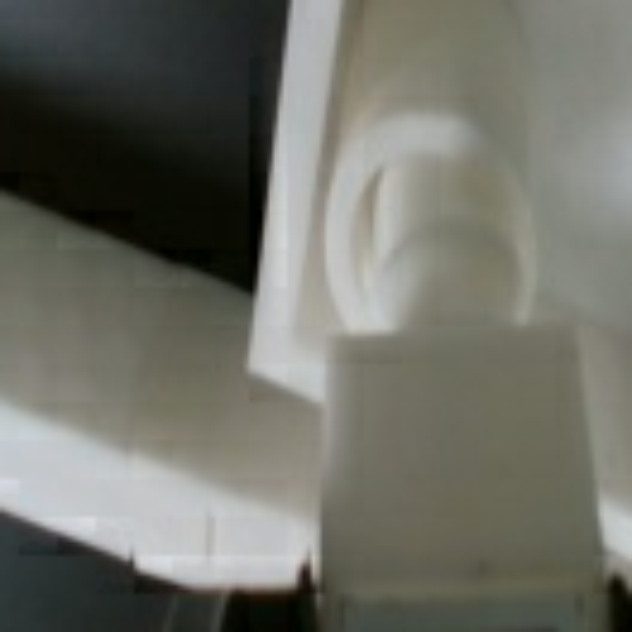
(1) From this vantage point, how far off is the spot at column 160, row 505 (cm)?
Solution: 15.4
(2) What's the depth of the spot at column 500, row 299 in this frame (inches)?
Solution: 3.5
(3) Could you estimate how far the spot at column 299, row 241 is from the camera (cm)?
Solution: 10.4
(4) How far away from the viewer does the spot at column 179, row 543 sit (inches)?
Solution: 6.2
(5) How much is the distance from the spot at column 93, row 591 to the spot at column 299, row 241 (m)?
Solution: 0.151
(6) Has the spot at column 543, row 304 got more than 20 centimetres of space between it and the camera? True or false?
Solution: False.
